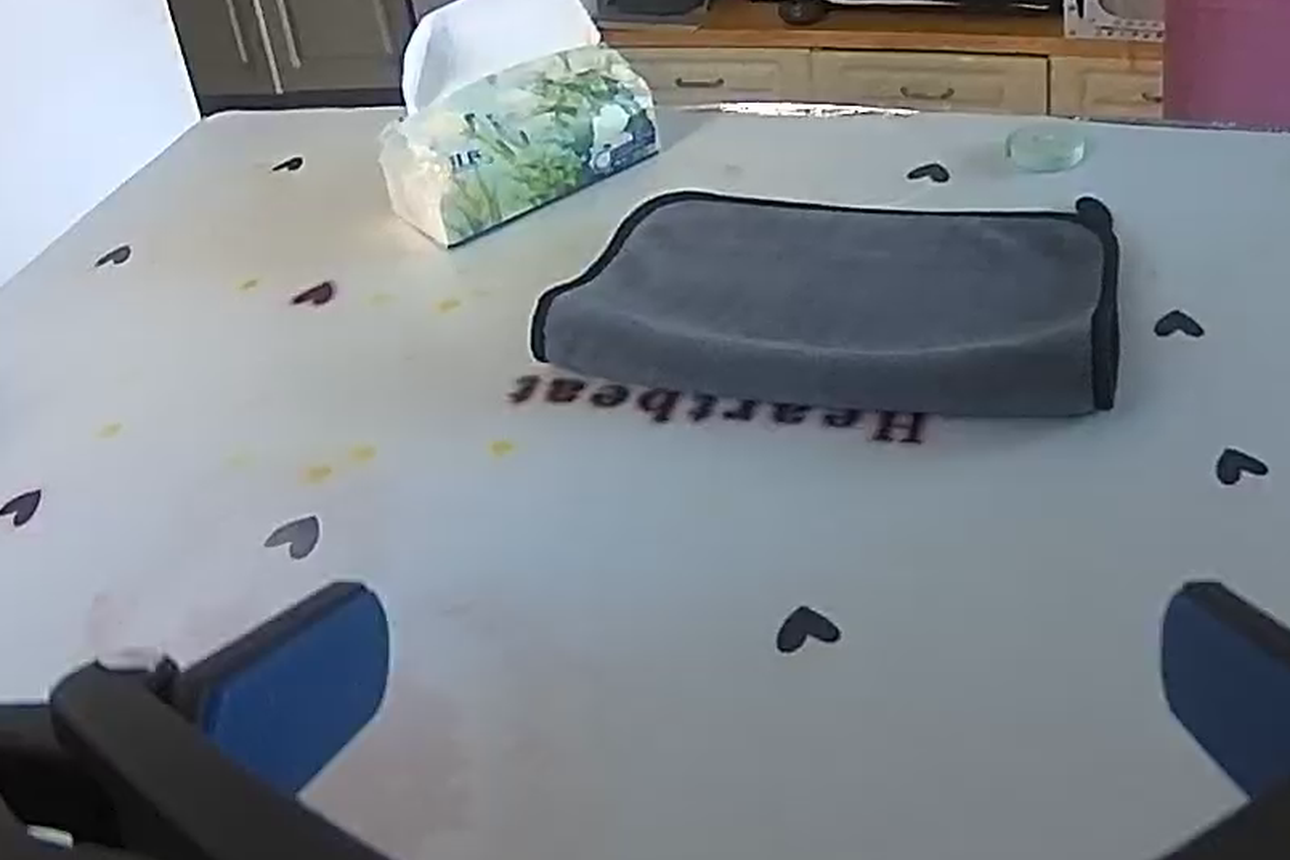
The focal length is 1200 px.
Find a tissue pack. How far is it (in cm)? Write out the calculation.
Pixel: (522, 135)
Endpoints: (388, 196), (644, 80)
Span in pixels = √((644 - 388)² + (196 - 80)²) = 281 px
Real span ≈ 19.1 cm
Depth = focal length × real span / span in pixels = 1200 × 19.1 / 281 = 81.6 cm
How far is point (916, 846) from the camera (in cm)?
38.0
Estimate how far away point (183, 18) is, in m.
2.813
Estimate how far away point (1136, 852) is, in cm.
36.4
